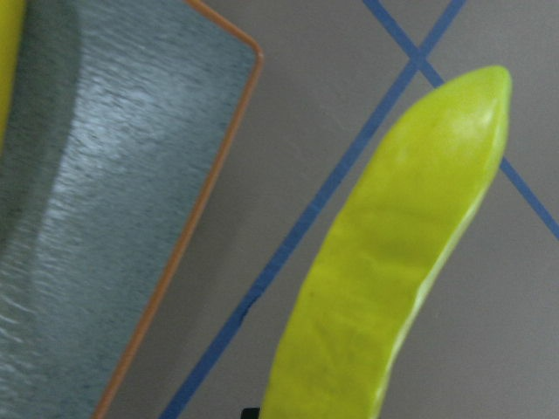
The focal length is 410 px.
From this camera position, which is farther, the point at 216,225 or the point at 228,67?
the point at 216,225

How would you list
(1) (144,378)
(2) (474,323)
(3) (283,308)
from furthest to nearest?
(2) (474,323) > (3) (283,308) > (1) (144,378)

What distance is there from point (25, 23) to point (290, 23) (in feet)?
0.510

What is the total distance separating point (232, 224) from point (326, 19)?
15.1 cm

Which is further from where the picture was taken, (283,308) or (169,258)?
(283,308)

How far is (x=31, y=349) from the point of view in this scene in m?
0.174

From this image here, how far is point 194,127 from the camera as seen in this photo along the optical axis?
0.188 m

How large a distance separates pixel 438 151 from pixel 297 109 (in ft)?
0.489

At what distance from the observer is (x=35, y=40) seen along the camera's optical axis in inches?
6.42

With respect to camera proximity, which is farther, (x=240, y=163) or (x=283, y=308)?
(x=283, y=308)

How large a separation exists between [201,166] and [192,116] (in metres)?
0.023

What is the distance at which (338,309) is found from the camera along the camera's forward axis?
138mm

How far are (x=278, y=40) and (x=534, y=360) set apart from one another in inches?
14.68

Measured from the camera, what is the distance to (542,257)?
1.237ft

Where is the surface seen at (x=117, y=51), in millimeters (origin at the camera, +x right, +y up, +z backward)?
(-69, 68, -173)

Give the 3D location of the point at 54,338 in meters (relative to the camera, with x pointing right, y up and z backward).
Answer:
(-0.098, -0.056, -0.177)

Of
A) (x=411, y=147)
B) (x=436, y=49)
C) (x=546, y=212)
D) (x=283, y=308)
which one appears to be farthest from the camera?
(x=546, y=212)

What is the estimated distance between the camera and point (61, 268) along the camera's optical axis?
175 millimetres

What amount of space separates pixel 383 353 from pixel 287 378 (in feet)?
0.115

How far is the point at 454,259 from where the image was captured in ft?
1.098

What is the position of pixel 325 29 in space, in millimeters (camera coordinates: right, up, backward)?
(31, 122, -272)

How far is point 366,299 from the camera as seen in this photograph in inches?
5.37

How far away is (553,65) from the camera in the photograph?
1.175 feet
